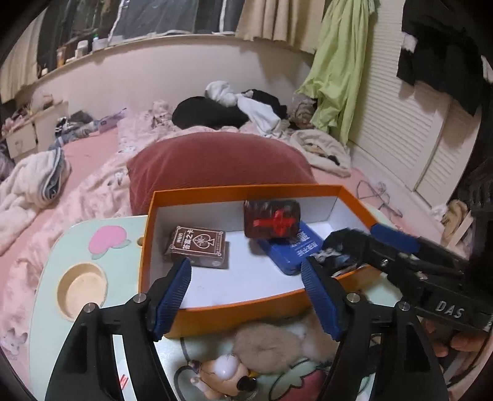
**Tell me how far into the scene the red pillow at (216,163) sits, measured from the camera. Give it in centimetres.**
27.7 centimetres.

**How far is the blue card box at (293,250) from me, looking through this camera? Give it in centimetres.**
20.0 centimetres.

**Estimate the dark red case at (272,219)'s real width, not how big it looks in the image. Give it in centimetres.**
4.3 centimetres.

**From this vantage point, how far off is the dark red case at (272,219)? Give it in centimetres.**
19.2 centimetres.

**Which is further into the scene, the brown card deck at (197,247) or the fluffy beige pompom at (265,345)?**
The brown card deck.

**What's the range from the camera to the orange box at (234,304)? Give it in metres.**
0.098 metres.

